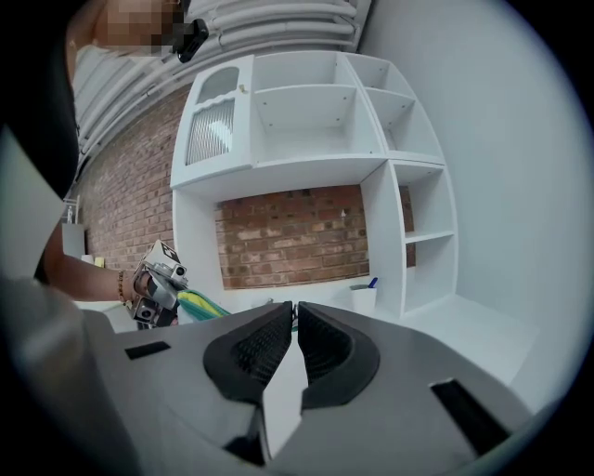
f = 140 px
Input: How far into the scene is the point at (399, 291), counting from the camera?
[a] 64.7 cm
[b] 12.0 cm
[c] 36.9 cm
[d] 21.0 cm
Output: c
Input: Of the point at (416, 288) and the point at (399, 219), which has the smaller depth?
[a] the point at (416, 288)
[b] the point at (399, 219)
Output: b
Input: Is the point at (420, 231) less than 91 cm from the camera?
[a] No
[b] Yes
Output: b
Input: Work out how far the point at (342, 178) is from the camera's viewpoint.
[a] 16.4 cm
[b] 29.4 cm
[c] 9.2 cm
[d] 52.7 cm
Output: d
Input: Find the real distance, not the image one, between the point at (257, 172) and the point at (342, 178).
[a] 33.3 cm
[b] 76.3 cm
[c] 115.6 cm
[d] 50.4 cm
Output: a
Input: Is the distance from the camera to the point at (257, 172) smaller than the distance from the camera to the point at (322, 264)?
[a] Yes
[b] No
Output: a
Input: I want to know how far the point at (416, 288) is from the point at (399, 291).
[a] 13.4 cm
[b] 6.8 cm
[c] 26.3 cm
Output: c
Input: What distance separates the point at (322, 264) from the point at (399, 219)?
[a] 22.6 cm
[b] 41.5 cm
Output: b
